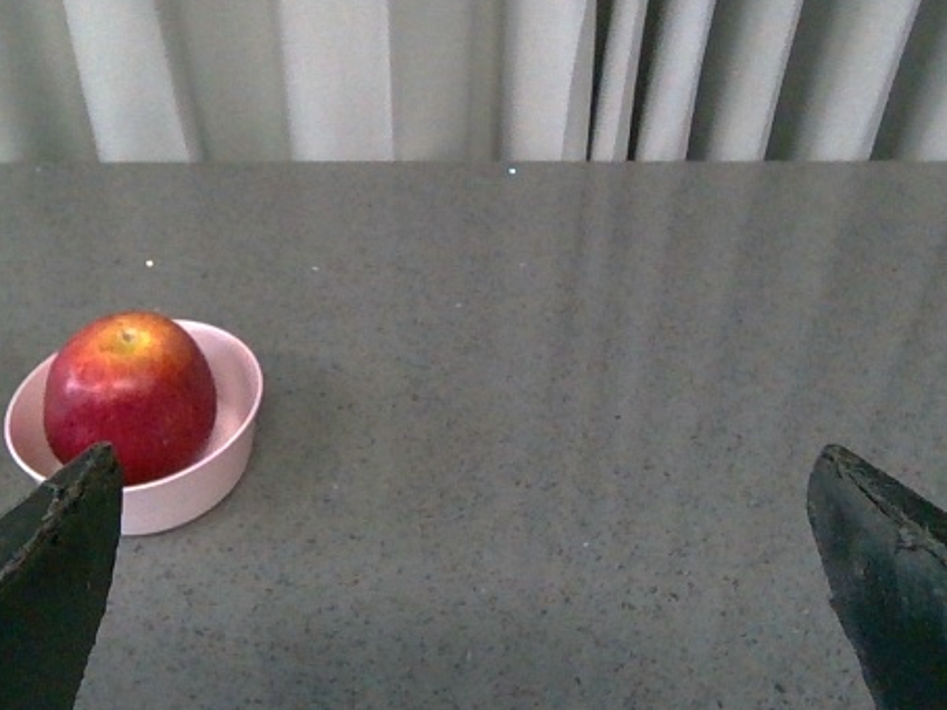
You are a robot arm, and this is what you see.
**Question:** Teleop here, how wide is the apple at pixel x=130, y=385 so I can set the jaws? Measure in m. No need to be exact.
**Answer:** About 0.08 meters.

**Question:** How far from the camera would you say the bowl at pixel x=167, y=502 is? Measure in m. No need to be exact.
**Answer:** About 0.37 meters.

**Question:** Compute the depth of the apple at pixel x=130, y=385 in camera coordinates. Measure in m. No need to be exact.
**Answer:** About 0.36 meters.

